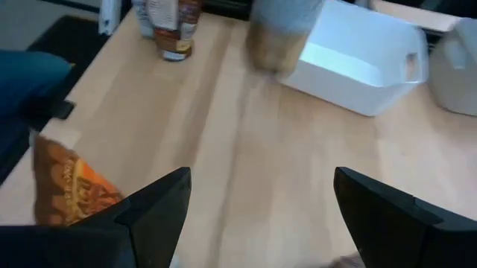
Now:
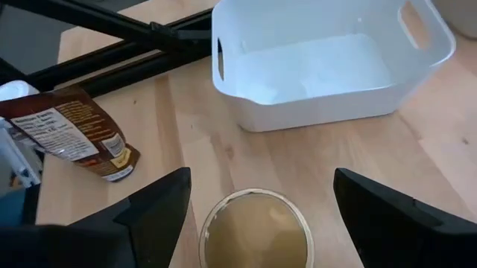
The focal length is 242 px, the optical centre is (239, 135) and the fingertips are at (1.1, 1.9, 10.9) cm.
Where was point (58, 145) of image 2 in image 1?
[156, 7]
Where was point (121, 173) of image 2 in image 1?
[175, 55]
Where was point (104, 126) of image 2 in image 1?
[194, 13]
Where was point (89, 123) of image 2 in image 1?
[187, 5]
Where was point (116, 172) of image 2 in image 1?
[173, 52]
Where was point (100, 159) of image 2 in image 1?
[171, 35]
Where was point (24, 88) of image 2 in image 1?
out of view
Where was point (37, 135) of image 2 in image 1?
out of view
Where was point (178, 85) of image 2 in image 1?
[239, 31]
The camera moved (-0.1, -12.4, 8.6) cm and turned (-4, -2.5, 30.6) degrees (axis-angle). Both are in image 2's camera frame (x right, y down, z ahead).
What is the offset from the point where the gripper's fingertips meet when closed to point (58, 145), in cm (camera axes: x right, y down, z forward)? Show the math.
Match in image 1: (156, 7)
Lens distortion: small
Without the rotation = (156, 7) rotated by (4, 2.5, -30.6) degrees = (106, 47)
Disparity in y = 47 - 145 = -98 px
Pixels from centre = 47 - 135 = -88 px
Depth = (focal length * move down - pixels from centre * move ahead) / disparity = (242 * (-12.4) - (-88) * 8.6) / (-98) = (-3000.8 - (-756.8)) / (-98) = -2244 / (-98) = 22.9 cm
Right of the camera: about -17.4 cm
Down from the camera: about 1.0 cm
Offset = (right, down, depth) - fingertips = (-17.4, 1.0, 22.9) - (1.1, 1.9, 10.9) = (-18.5, -0.9, 12.0) cm
Would the fingertips close on that exact spot? no
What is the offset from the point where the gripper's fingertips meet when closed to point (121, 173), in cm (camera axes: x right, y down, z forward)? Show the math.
Match in image 1: (175, 55)
Lens distortion: small
Without the rotation = (175, 55) rotated by (4, 2.5, -30.6) degrees = (148, 80)
Disparity in y = 80 - 173 = -93 px
Pixels from centre = 80 - 135 = -55 px
Depth = (focal length * move down - pixels from centre * move ahead) / disparity = (242 * (-12.4) - (-55) * 8.6) / (-93) = (-3000.8 - (-473)) / (-93) = -2527.8 / (-93) = 27.2 cm
Right of the camera: about -13.4 cm
Down from the camera: about 4.2 cm
Offset = (right, down, depth) - fingertips = (-13.4, 4.2, 27.2) - (1.1, 1.9, 10.9) = (-14.5, 2.3, 16.3) cm
Would the fingertips close on that exact spot? no
